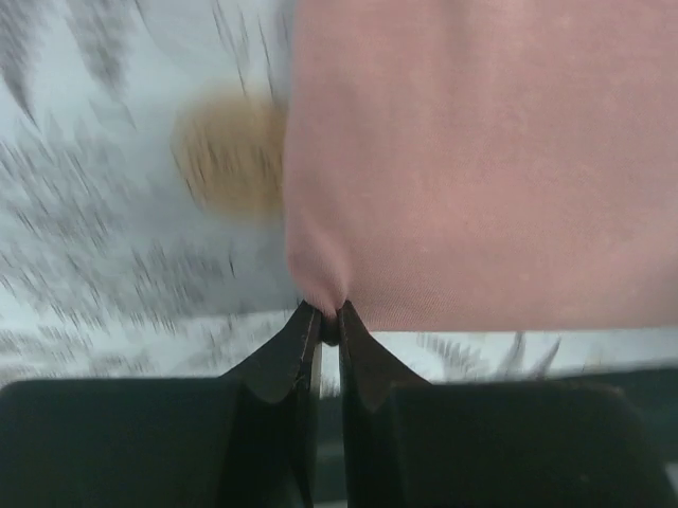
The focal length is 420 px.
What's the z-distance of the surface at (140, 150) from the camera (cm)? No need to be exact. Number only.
11
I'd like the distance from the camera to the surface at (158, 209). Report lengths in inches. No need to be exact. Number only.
5
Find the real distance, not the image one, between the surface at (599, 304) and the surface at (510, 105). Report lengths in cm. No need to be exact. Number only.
10
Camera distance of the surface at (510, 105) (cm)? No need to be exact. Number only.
11
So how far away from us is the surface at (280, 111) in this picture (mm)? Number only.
110
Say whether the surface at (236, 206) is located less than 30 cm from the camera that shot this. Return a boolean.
true
